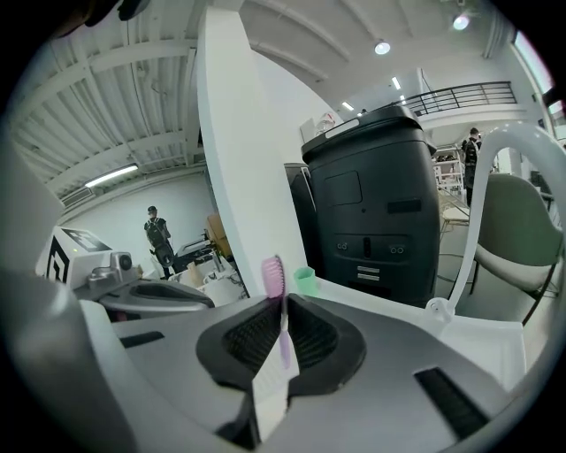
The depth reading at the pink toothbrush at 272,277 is 99 mm.
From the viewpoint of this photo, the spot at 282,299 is 99 mm away.
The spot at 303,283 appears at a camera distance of 387 mm.
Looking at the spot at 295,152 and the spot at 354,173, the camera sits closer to the spot at 354,173.
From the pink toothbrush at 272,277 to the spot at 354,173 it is 502 mm.
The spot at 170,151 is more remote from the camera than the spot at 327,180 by 1672 mm.
